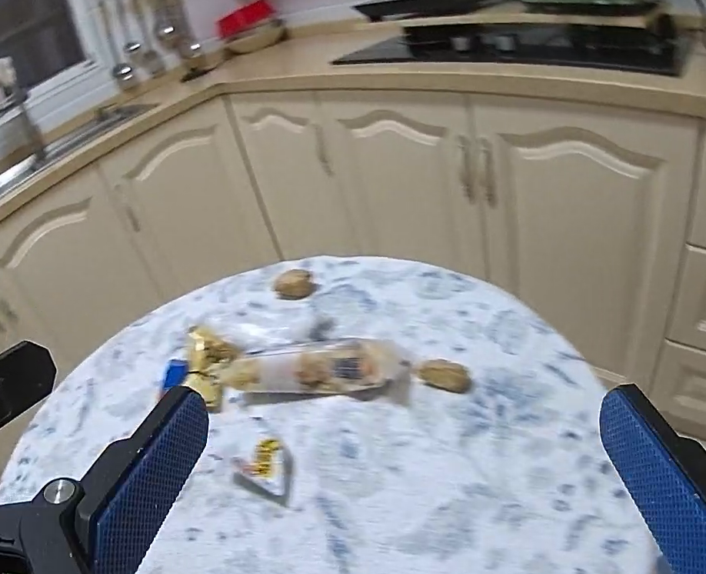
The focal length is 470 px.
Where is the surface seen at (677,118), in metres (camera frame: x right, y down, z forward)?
(0.457, -0.235, 0.528)

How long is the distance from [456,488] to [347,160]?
0.91m

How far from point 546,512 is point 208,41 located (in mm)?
1944

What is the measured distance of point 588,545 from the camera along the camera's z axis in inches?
8.88

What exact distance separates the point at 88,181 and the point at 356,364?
1.05 metres

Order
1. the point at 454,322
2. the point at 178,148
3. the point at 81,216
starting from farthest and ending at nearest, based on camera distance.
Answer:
1. the point at 178,148
2. the point at 81,216
3. the point at 454,322

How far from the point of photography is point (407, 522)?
0.904 ft

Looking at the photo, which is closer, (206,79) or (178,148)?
(178,148)

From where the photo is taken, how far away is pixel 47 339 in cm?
110.6

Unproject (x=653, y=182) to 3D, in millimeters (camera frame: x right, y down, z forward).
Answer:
(462, -156, 616)

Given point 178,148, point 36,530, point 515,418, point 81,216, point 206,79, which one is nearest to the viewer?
point 36,530

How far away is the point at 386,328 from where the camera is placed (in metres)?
0.42

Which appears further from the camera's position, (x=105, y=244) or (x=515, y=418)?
(x=105, y=244)

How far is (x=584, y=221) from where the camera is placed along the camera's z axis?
75.2cm

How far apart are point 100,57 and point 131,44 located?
0.13 m

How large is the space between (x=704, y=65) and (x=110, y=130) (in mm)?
1396

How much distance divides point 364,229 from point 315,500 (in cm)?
94.7

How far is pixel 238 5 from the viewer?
1.70m

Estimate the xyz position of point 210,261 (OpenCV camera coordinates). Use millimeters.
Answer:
(-442, -72, 1424)

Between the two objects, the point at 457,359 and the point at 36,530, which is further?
the point at 457,359

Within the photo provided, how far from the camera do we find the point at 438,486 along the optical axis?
0.951ft

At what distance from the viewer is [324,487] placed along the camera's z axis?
311mm

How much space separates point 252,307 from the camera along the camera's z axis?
49.1cm
